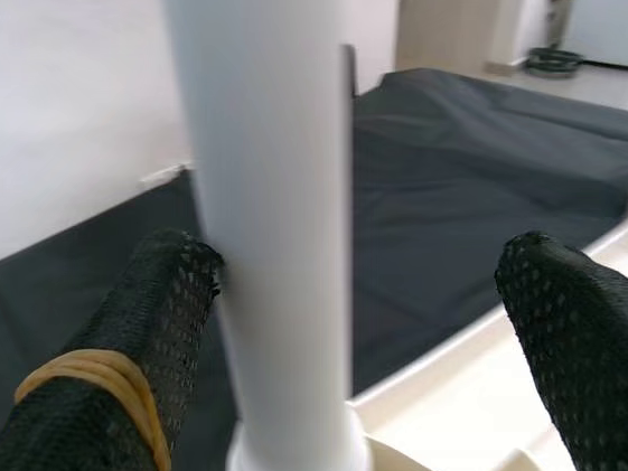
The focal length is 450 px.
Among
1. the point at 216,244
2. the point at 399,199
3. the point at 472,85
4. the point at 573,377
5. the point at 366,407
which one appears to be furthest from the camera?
the point at 472,85

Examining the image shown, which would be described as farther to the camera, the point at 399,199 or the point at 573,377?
the point at 399,199

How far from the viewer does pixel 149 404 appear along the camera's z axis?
0.061 m

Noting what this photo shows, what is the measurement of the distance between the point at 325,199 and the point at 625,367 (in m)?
0.056

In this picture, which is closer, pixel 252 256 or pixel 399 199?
pixel 252 256

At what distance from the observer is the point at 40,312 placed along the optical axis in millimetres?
312

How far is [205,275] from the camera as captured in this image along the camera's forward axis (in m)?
0.087

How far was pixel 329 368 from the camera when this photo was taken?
115 mm

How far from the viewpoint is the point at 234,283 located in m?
0.098

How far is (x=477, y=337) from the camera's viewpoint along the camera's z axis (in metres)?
0.265

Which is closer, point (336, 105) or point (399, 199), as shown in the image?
point (336, 105)

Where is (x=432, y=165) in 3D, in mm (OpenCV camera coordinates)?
(128, -76, 486)

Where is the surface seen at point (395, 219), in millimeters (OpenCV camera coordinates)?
(73, -14, 401)

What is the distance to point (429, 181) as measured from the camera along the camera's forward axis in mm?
457

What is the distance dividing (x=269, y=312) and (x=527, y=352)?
53mm

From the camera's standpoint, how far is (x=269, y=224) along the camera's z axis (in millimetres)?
90

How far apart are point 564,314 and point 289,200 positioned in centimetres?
5.2

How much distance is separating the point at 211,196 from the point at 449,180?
405 mm

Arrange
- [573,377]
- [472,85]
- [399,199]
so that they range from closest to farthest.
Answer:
1. [573,377]
2. [399,199]
3. [472,85]

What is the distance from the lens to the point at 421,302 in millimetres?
315

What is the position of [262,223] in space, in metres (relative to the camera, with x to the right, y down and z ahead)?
(-0.010, -0.003, 0.089)

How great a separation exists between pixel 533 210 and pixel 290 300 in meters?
0.376

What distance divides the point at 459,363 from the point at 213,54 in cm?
23.3
